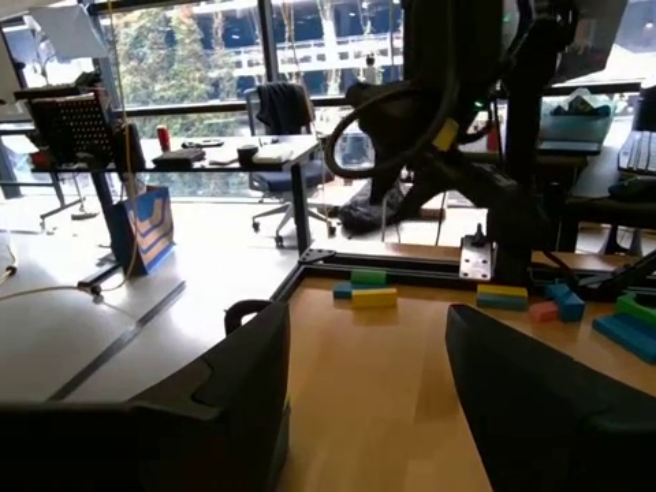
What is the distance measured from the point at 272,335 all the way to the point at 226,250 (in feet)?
10.388

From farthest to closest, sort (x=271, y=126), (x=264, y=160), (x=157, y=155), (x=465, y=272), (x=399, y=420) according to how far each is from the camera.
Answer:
(x=271, y=126)
(x=157, y=155)
(x=264, y=160)
(x=465, y=272)
(x=399, y=420)

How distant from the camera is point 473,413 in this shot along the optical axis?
0.090m

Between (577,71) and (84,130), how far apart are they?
2185 mm

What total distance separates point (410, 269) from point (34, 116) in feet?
7.760

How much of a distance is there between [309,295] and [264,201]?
3011 mm

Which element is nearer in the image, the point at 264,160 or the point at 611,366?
the point at 611,366

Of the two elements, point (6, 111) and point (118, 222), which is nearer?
point (118, 222)

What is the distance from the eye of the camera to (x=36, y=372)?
6.571 ft

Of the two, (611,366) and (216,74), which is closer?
(611,366)

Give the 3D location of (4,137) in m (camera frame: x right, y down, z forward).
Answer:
(-3.005, -1.010, 4.002)

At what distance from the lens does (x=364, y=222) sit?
3.297m

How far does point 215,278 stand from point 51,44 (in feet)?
7.825

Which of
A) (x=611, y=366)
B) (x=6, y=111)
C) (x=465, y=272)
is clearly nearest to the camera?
(x=611, y=366)

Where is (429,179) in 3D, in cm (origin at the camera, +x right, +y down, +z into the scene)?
(8.8, -5.8, 38.7)

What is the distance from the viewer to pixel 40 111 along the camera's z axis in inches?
89.03

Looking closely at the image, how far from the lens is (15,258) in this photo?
126.88 inches

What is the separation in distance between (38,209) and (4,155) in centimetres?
61.4

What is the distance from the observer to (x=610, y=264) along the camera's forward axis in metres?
0.774

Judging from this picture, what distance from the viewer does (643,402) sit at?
6.1 centimetres

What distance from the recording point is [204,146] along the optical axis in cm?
250.5

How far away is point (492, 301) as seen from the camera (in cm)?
69.5

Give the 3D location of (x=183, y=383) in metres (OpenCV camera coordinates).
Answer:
(-0.022, 0.021, 0.066)
